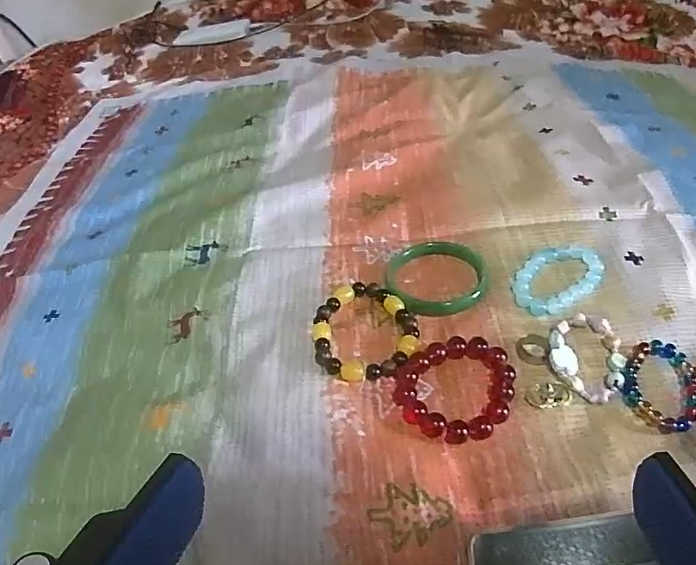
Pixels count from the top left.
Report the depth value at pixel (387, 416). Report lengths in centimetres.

29 centimetres.

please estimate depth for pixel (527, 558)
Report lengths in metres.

0.18 metres.

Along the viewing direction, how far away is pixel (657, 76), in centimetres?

68 centimetres.

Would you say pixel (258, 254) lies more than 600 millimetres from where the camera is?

No.

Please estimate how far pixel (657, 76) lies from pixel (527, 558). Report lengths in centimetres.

78 centimetres.

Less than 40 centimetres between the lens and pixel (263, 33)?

No.

